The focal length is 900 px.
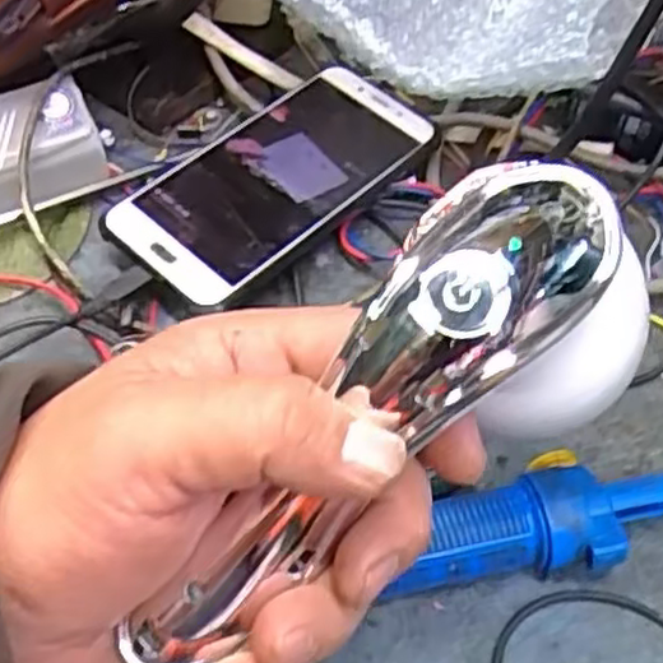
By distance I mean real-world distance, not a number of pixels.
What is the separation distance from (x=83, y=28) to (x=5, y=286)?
120 mm

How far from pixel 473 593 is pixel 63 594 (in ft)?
0.533

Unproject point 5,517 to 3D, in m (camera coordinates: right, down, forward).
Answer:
(-0.072, 0.041, 0.205)

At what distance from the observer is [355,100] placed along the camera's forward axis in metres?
0.452

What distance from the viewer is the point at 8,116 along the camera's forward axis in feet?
1.360

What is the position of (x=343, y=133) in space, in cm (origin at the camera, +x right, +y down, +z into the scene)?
(0.6, -9.6, 43.3)

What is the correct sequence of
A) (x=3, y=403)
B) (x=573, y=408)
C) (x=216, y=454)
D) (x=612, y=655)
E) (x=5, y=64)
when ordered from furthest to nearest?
(x=5, y=64)
(x=612, y=655)
(x=573, y=408)
(x=3, y=403)
(x=216, y=454)

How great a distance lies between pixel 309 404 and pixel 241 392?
0.016 m

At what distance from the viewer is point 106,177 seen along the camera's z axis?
435 millimetres

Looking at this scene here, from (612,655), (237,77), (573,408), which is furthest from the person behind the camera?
(237,77)

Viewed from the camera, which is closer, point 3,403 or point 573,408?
point 3,403

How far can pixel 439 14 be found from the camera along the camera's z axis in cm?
40.3

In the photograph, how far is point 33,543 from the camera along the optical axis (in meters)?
0.206

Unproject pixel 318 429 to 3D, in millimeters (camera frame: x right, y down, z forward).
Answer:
(-3, 22, 202)

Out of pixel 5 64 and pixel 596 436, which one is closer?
pixel 596 436

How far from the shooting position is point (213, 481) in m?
0.207

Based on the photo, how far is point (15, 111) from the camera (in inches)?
16.40

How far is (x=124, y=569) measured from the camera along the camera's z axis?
0.693 feet

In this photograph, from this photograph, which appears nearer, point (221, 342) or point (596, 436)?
point (221, 342)

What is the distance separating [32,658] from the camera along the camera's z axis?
8.89 inches

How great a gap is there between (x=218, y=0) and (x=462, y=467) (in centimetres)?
33.5

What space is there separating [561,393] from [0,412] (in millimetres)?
144

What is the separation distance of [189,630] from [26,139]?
263mm
